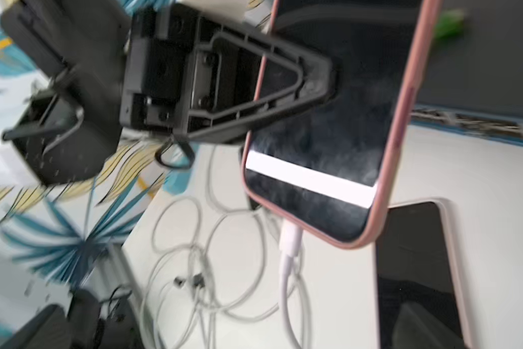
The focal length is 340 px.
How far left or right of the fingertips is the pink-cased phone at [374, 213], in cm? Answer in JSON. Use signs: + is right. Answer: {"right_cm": 5.6}
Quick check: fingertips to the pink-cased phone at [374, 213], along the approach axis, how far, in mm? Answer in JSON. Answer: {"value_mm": 44}
